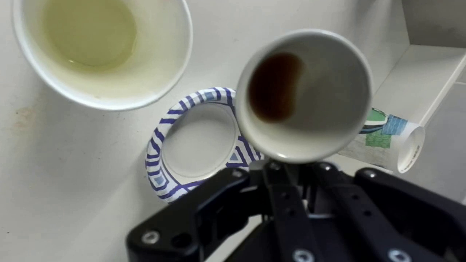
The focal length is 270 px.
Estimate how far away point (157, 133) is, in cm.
26.0
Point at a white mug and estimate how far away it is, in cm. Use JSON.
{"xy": [324, 84], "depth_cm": 14.7}
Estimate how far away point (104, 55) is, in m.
0.23
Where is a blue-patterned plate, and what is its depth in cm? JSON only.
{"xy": [198, 141], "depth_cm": 33.0}
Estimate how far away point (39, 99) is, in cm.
22.8
